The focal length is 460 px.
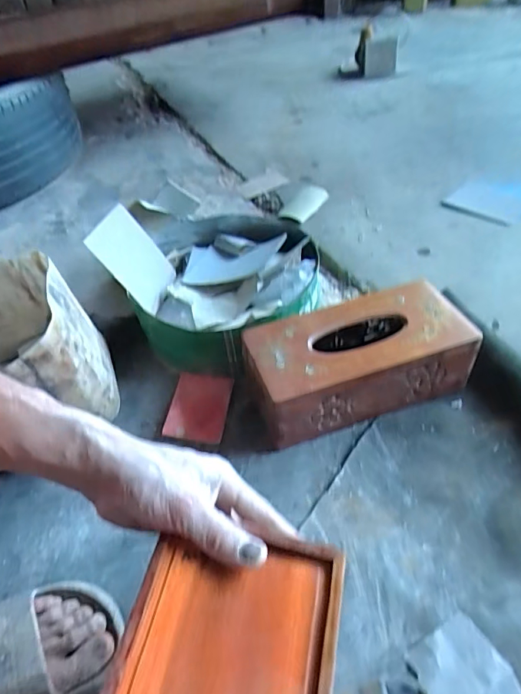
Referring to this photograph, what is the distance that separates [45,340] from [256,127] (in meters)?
1.006

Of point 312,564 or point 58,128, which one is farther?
point 58,128

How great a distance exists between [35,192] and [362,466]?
94.0cm

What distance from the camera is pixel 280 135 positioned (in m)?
1.180

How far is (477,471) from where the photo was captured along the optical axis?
513 millimetres

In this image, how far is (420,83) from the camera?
4.421 feet

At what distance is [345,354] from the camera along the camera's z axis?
524mm

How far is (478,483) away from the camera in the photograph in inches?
19.79

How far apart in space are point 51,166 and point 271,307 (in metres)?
0.749

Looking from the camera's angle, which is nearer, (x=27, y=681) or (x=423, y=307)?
(x=27, y=681)

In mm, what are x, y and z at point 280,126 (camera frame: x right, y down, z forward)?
(53, -577, 1199)

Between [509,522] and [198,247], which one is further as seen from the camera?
[198,247]

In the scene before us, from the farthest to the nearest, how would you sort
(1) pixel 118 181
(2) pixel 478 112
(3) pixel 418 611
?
(2) pixel 478 112 → (1) pixel 118 181 → (3) pixel 418 611

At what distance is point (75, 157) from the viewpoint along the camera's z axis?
3.580ft

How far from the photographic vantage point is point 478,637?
398 mm

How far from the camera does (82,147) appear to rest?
1.111 meters

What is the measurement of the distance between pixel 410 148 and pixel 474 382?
64.5 centimetres

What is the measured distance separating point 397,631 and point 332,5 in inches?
52.31

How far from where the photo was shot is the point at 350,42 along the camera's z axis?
61.65 inches

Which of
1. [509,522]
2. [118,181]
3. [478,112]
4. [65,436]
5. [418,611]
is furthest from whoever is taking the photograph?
[478,112]

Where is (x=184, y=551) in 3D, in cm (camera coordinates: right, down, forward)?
(-5.0, 13.6, 30.4)

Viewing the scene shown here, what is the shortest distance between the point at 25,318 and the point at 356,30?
157.3cm

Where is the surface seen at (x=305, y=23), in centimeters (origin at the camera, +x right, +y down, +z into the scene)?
(16.0, -114.7, 162.6)
